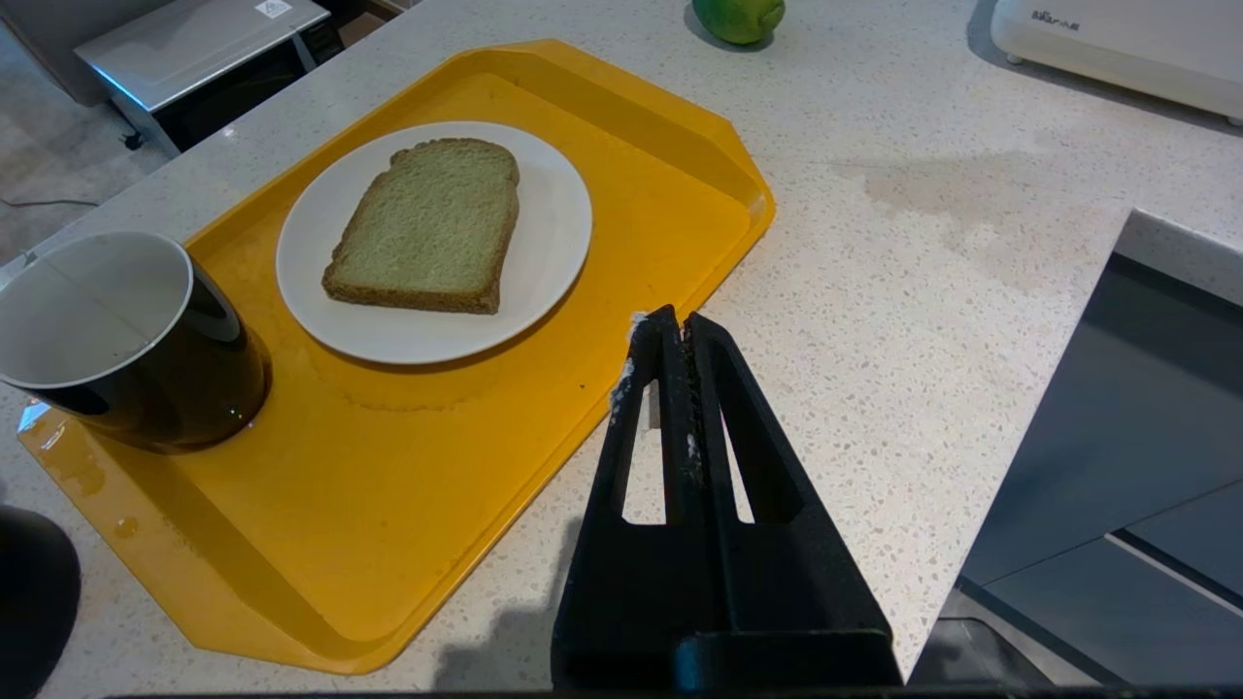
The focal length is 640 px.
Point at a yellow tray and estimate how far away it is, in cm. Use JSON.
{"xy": [409, 466], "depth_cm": 34.6}
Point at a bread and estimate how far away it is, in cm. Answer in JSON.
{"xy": [427, 227], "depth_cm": 39.7}
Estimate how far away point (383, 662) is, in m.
0.284
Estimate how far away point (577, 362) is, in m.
0.379
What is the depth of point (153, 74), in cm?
142.7
